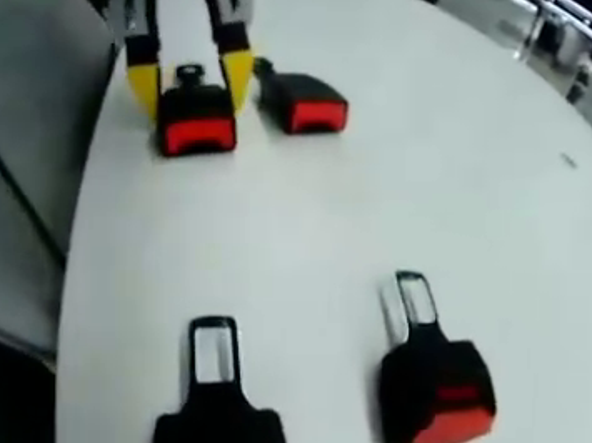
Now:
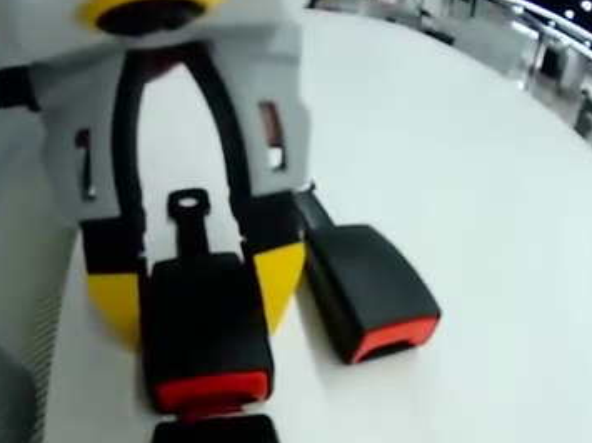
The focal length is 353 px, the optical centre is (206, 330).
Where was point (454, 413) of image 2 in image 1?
[373, 167]
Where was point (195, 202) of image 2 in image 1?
[194, 70]
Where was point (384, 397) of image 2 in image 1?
[317, 152]
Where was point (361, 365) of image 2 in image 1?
[297, 136]
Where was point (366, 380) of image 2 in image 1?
[303, 143]
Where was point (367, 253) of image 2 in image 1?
[300, 80]
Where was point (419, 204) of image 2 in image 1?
[353, 79]
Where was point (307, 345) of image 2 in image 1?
[263, 127]
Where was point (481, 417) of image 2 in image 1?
[396, 174]
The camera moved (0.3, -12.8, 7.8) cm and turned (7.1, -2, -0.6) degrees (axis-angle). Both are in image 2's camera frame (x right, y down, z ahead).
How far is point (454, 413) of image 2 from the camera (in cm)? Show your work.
Same point in image 1: (373, 167)
Lens distortion: too large to triangulate
Depth by eye: about 14.0 cm
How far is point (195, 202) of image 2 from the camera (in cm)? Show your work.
Same point in image 1: (194, 70)
Lens distortion: too large to triangulate
Depth by eye: about 22.4 cm
